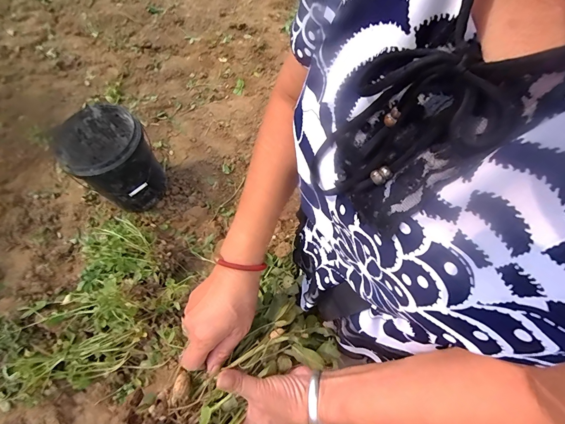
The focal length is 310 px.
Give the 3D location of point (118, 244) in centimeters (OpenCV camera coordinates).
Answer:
(-64.1, 12.5, 122.0)

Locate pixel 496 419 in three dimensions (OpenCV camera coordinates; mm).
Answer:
(154, 150, 225)

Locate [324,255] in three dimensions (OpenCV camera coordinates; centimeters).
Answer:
(4.4, 4.6, 32.9)

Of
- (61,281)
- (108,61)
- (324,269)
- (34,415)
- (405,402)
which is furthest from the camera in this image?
(108,61)

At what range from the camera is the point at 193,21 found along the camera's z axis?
2278 millimetres

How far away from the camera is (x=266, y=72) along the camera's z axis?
6.315 feet

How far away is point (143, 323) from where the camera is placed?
110.9cm

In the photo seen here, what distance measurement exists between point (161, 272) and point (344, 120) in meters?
1.19

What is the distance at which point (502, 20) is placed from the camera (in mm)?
132

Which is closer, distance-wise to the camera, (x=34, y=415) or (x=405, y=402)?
(x=405, y=402)

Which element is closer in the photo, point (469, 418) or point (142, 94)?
point (469, 418)

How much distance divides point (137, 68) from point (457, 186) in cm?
225.8

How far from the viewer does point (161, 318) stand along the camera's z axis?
1163 millimetres

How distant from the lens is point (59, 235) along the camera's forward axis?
142.8 centimetres

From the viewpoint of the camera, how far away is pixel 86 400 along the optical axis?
1.14 m

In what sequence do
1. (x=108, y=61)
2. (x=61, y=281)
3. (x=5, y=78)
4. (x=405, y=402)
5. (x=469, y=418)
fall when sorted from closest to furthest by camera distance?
(x=469, y=418) < (x=405, y=402) < (x=61, y=281) < (x=5, y=78) < (x=108, y=61)

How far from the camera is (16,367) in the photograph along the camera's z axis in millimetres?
1116

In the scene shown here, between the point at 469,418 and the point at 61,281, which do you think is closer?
the point at 469,418

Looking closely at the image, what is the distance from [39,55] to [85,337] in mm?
1880

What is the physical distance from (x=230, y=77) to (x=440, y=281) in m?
2.01

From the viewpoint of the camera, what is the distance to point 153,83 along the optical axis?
6.259 feet

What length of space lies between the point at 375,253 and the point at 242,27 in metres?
2.45

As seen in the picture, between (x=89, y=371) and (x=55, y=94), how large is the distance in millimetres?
1522
